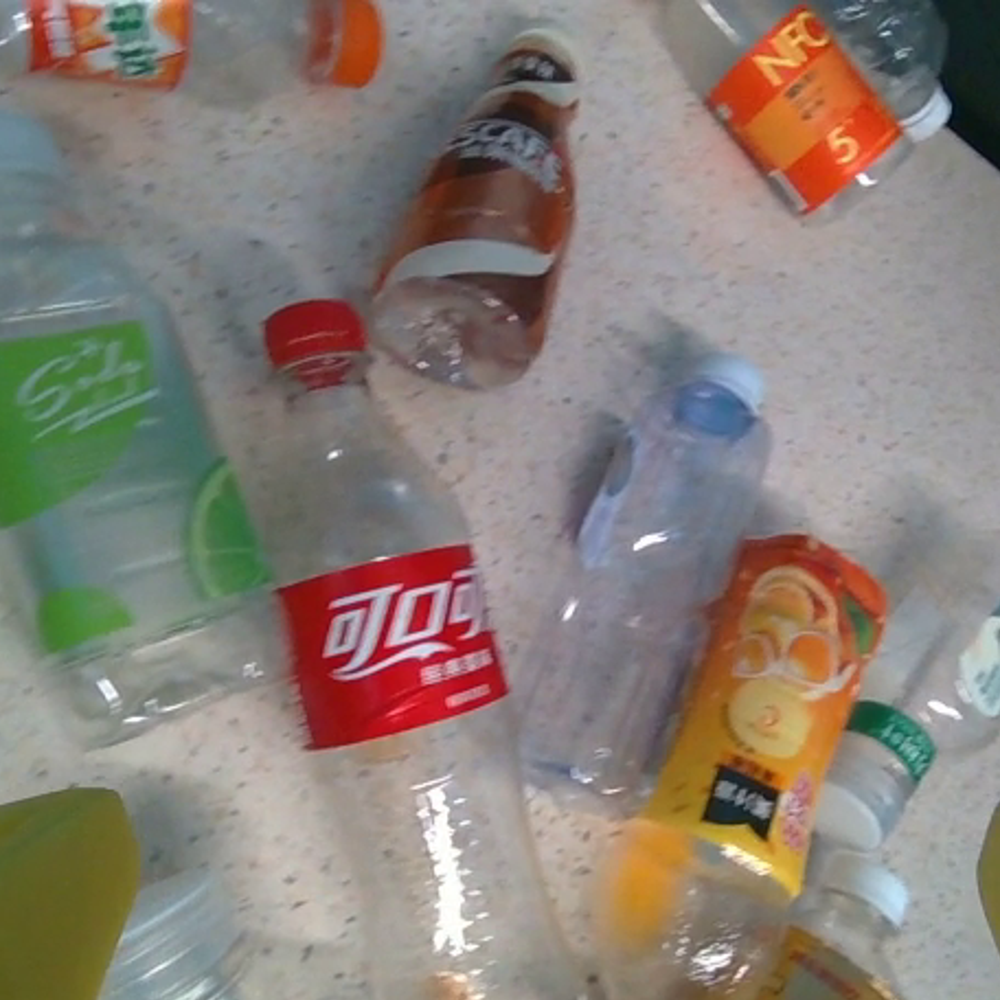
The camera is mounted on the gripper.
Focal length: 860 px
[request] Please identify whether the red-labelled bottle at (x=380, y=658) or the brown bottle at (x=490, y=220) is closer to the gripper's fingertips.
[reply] the red-labelled bottle
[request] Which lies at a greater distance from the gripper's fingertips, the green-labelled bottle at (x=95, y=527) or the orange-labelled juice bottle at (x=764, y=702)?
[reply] the orange-labelled juice bottle
